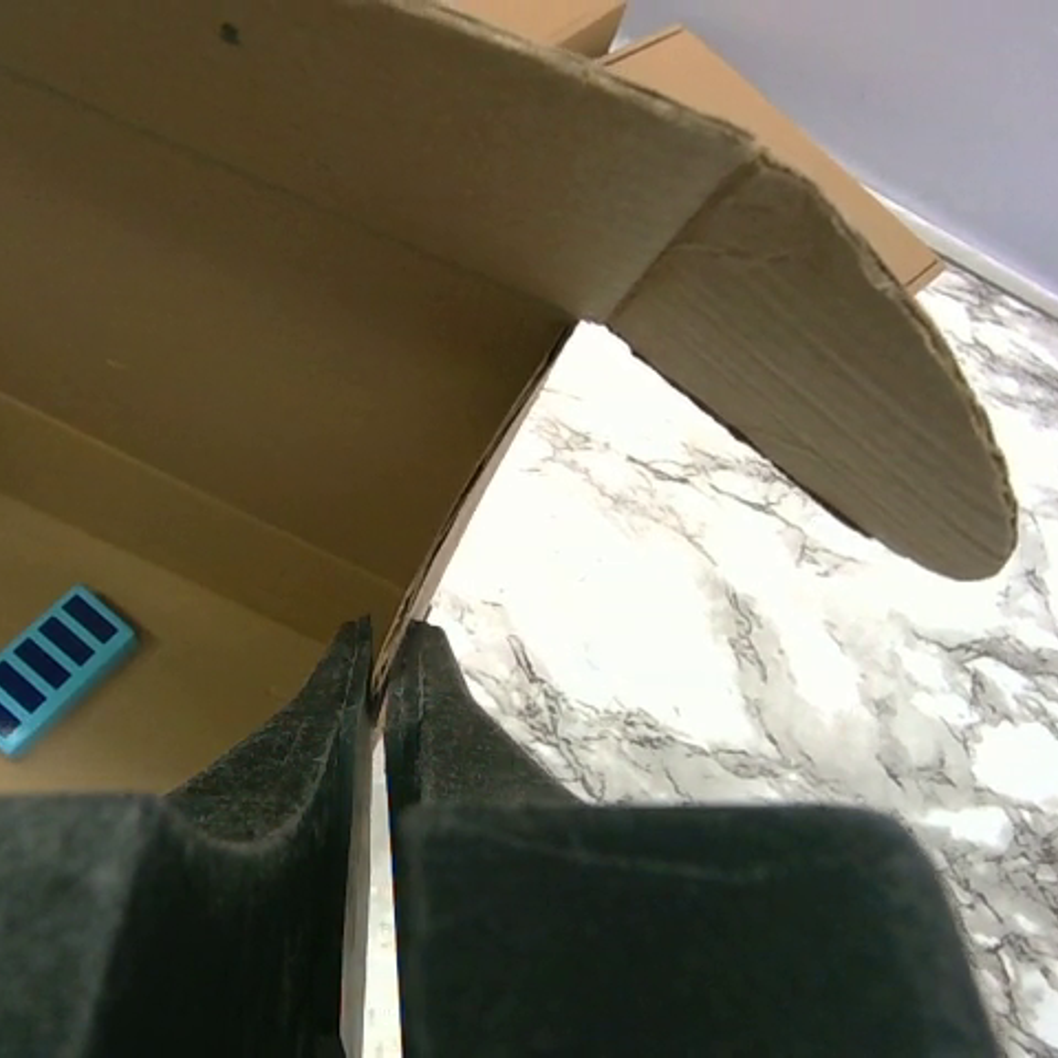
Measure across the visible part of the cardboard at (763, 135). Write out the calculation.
Physical size ≈ 20.1 cm
Opposite edges: (638, 42), (939, 265)
Size in the image = √((939 − 638)² + (265 − 42)²) = 375 px
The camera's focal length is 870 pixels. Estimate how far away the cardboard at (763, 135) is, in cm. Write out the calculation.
Depth = focal length × physical size / size in the image = 870 × 20.1 / 375 = 46.6 cm
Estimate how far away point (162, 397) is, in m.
0.218
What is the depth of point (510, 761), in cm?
8.7
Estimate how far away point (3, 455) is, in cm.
30.5
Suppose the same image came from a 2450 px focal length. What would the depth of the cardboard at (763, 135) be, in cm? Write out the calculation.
Depth = focal length × physical size / size in the image = 2450 × 20.1 / 375 = 131.3 cm
